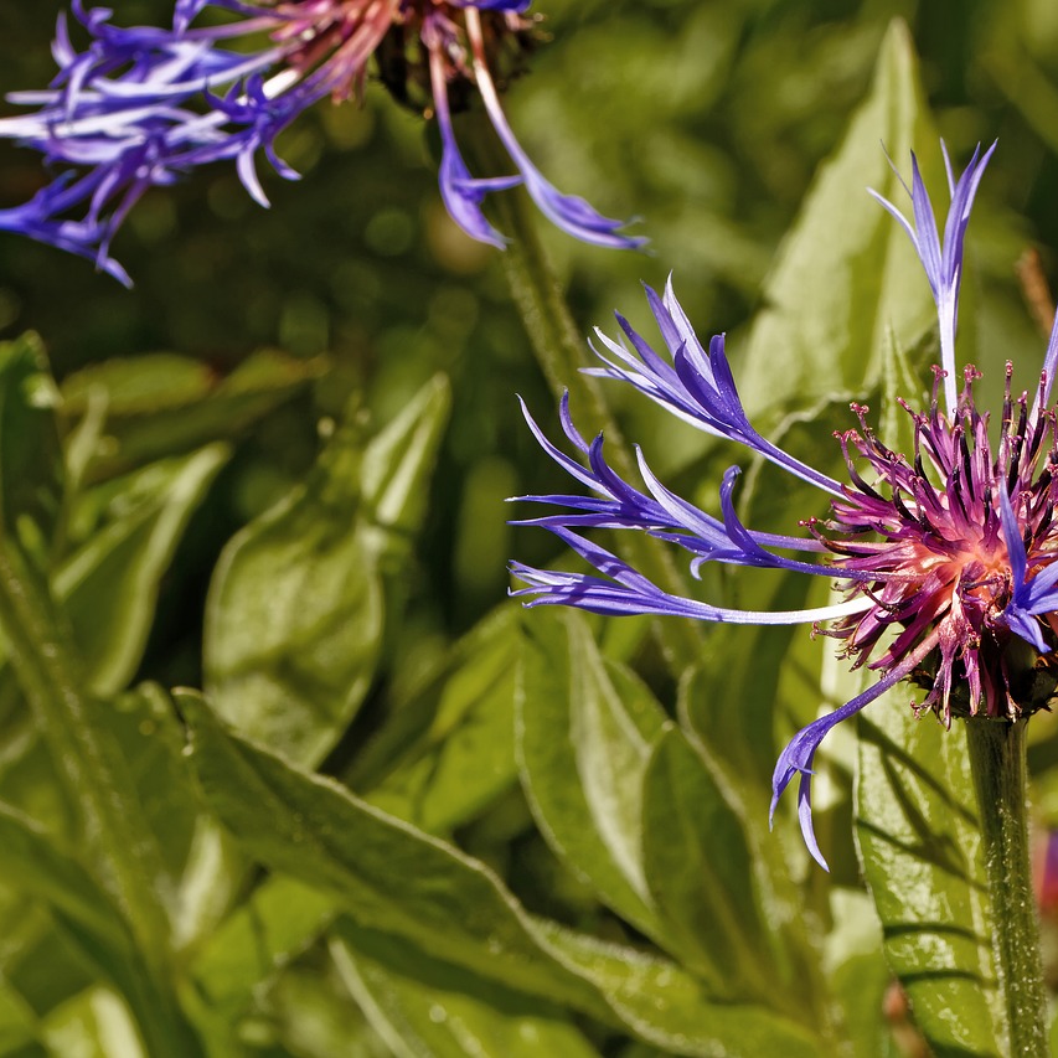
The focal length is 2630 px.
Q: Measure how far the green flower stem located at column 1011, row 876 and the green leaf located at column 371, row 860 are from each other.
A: The segment joining the green flower stem located at column 1011, row 876 and the green leaf located at column 371, row 860 has a length of 5.3 centimeters.
